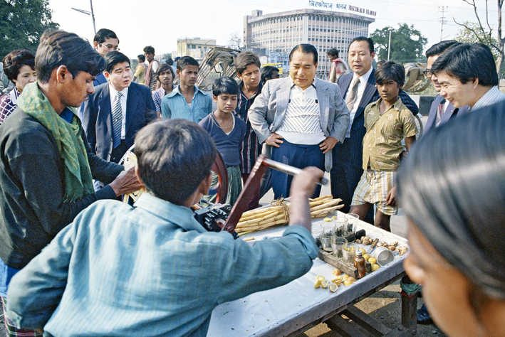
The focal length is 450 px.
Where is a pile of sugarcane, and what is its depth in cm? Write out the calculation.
Location: (282, 213)
Edge pixels: (236, 226), (340, 200)
Size in pixels = sqrt((340 - 236)^2 + (226 - 200)^2) = 107 px
True size ≈ 51.4 cm
Distance = focal length * true size / size in pixels = 450 * 51.4 / 107 = 216.2 cm
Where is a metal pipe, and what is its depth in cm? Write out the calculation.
Location: (288, 169)
Edge pixels: (263, 161), (328, 182)
Size in pixels = sqrt((328 - 263)^2 + (182 - 161)^2) = 68 px
True size ≈ 21.5 cm
Distance = focal length * true size / size in pixels = 450 * 21.5 / 68 = 142.3 cm
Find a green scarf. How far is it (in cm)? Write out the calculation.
Location: (63, 141)
Edge pixels: (30, 83), (90, 193)
Size in pixels = sqrt((90 - 30)^2 + (193 - 83)^2) = 125 px
True size ≈ 42.2 cm
Distance = focal length * true size / size in pixels = 450 * 42.2 / 125 = 151.9 cm
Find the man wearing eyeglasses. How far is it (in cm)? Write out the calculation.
Location: (439, 102)
Edge pixels: (418, 319), (439, 42)
Size in pixels = sqrt((439 - 418)^2 + (319 - 42)^2) = 278 px
True size ≈ 154.9 cm
Distance = focal length * true size / size in pixels = 450 * 154.9 / 278 = 250.7 cm
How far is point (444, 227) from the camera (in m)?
0.818
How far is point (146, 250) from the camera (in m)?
1.126
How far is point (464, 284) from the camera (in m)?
0.830
